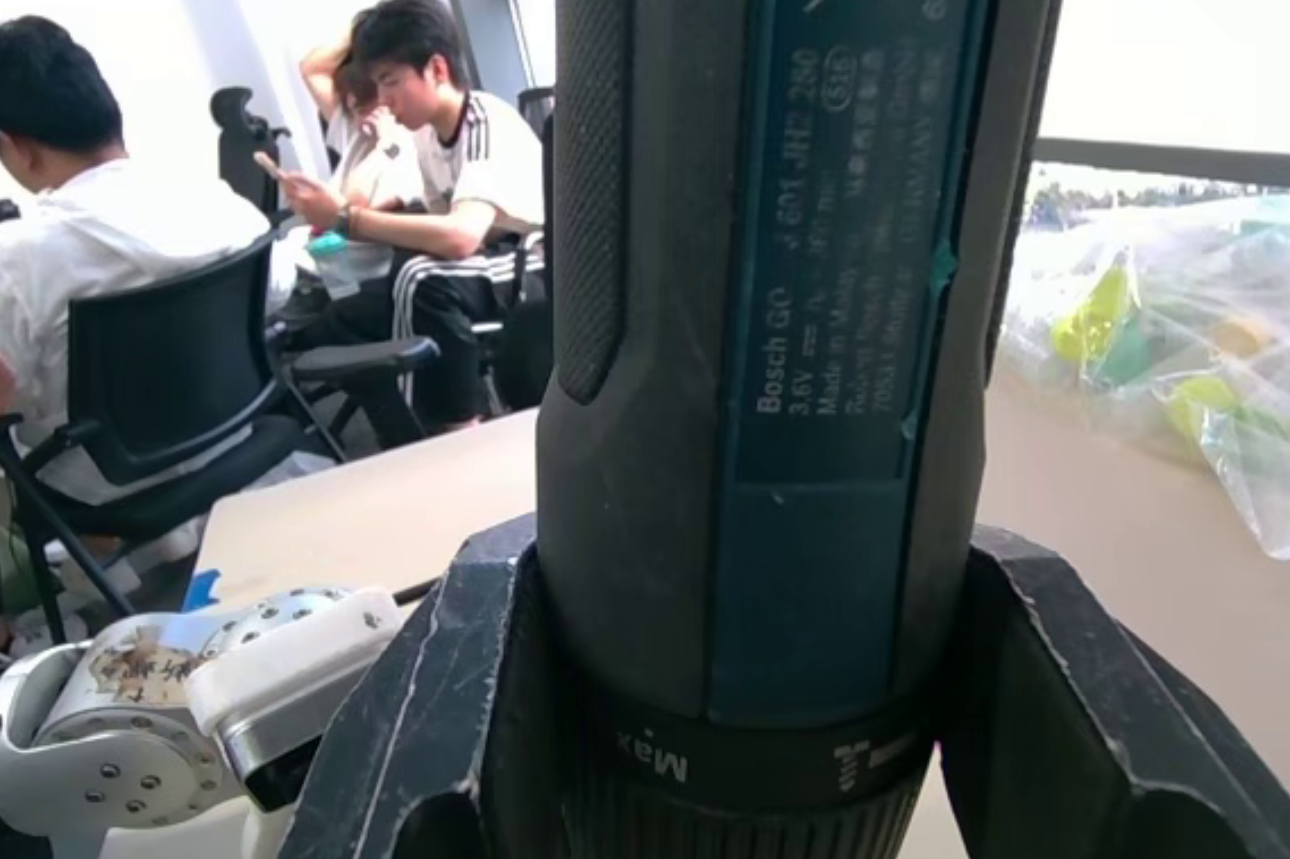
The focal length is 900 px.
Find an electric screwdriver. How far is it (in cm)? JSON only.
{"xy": [803, 78], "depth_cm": 5.5}
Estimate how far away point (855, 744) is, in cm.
7.3
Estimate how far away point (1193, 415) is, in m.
0.440
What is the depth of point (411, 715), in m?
0.061
